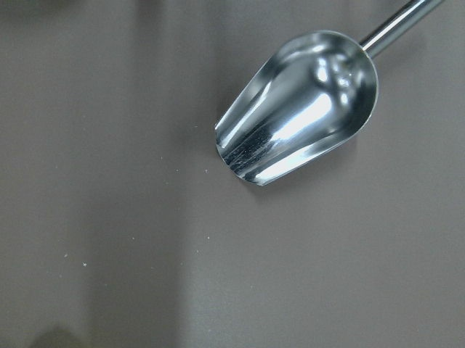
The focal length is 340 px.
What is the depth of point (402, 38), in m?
0.321
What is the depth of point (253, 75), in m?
0.318
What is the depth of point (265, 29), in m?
0.319
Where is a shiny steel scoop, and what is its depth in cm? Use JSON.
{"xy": [298, 109], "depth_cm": 29.5}
